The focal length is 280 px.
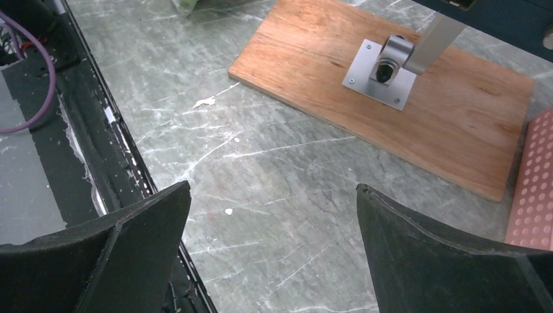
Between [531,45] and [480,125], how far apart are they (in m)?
0.32

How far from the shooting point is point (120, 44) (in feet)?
1.58

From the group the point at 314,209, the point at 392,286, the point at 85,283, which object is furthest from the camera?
the point at 314,209

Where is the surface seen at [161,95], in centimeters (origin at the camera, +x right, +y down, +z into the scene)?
(-19.1, -9.5, 44.9)

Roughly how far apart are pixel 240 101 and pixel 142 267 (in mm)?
366

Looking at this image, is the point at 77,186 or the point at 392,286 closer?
the point at 392,286

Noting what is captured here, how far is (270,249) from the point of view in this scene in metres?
0.38

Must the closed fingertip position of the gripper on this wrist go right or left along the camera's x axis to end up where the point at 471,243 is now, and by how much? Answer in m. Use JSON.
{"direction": "right", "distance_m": 0.055}

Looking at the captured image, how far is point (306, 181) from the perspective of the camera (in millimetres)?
405

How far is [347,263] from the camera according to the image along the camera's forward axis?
36.9 cm

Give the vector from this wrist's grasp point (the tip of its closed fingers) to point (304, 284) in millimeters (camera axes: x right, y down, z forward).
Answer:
(35, 147, 212)

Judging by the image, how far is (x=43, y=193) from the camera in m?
0.39

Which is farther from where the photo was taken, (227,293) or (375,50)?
(375,50)

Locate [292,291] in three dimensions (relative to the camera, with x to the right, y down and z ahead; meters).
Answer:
(0.014, 0.174, 0.358)

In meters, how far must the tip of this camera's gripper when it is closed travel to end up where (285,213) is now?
0.25

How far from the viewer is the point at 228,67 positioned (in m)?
0.47

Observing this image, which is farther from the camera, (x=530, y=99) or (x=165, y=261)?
(x=530, y=99)

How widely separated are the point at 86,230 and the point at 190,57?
439 mm

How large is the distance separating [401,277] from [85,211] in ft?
1.40

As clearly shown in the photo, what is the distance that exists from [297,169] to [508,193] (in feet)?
0.98

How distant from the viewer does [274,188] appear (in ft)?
1.31

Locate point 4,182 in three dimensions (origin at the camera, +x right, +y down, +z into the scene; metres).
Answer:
(-0.394, 0.039, 0.399)

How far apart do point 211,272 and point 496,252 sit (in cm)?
35.9

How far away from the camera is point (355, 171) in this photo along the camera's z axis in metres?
0.41

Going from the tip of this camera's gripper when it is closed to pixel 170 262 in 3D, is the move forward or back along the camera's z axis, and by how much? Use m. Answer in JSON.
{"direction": "back", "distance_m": 0.022}

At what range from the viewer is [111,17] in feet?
1.64

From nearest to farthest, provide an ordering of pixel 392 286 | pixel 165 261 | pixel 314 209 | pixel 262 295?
pixel 392 286, pixel 165 261, pixel 262 295, pixel 314 209
